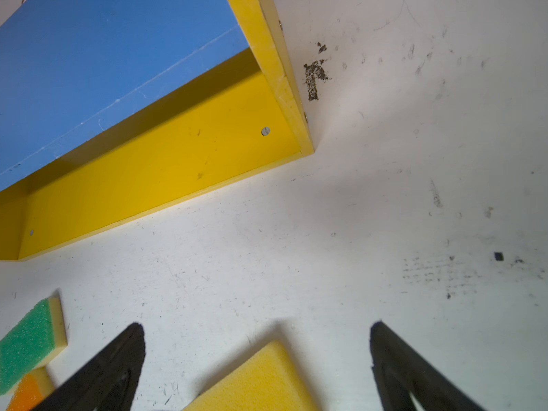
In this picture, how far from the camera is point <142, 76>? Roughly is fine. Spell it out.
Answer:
One hundred twenty-one millimetres
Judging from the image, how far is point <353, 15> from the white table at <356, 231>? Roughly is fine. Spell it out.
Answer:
Two hundred nineteen millimetres
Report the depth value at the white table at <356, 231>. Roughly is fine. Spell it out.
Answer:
Two hundred seven millimetres
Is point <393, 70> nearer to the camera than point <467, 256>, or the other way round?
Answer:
Point <467, 256>
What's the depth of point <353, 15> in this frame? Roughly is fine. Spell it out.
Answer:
Two hundred fifty-four millimetres
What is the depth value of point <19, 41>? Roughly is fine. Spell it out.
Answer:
Two hundred two millimetres
